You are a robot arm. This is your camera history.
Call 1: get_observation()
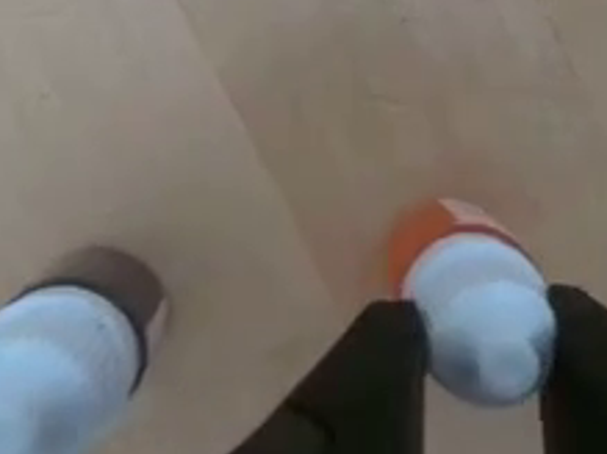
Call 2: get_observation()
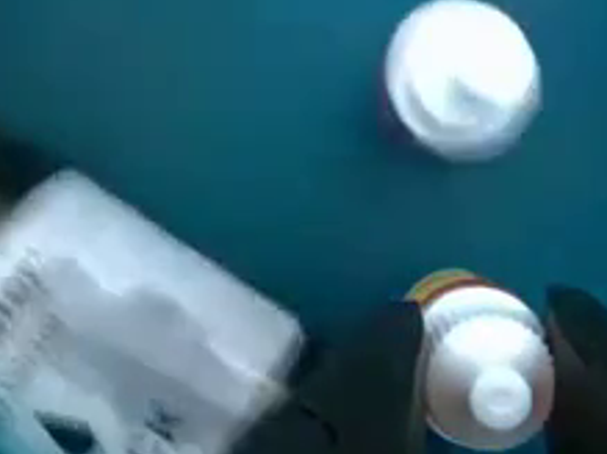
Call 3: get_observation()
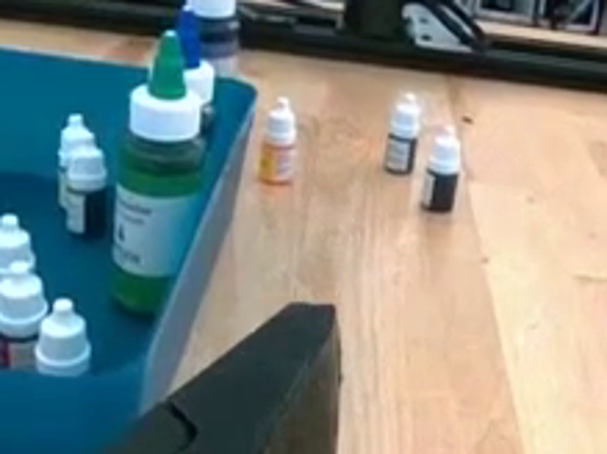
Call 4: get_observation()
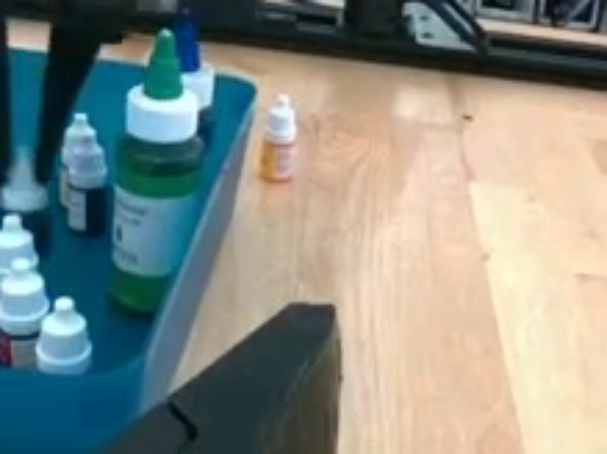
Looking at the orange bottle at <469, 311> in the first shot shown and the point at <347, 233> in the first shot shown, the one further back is the point at <347, 233> in the first shot shown.
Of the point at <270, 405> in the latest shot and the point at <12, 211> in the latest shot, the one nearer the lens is the point at <270, 405> in the latest shot.
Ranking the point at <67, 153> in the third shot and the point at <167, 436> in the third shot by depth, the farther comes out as the point at <67, 153> in the third shot.
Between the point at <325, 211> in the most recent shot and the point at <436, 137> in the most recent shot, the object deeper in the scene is the point at <436, 137> in the most recent shot.
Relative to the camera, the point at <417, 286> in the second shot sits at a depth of 0.141 meters.
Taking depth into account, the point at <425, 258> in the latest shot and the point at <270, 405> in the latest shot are 0.381 meters apart.
